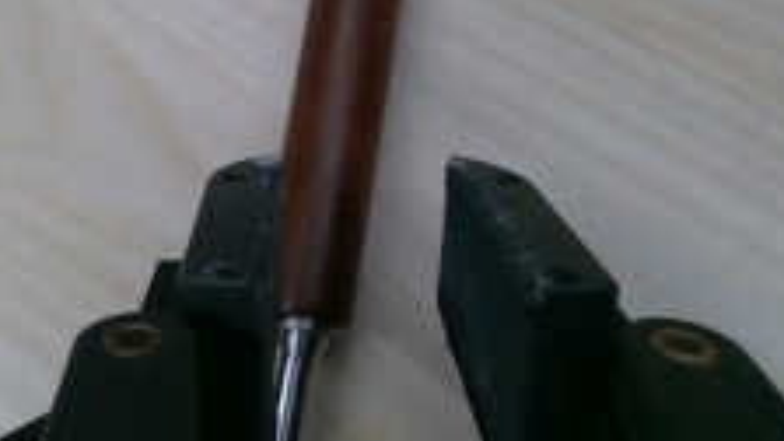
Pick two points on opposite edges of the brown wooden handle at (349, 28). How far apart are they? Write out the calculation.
Physical span: about 1.7 cm
Edge pixels: (306, 22), (393, 35)
Span in the image = sqrt((393 - 306)^2 + (35 - 22)^2) = 88 px
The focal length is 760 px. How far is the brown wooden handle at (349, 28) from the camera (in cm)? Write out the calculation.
Distance = focal length * physical span / span in the image = 760 * 1.7 / 88 = 14.7 cm
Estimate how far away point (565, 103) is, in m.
0.152
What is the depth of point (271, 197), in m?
0.090
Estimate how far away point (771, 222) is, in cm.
14.3
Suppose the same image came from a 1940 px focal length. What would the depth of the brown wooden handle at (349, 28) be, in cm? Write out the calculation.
Distance = focal length * physical span / span in the image = 1940 * 1.7 / 88 = 37.5 cm
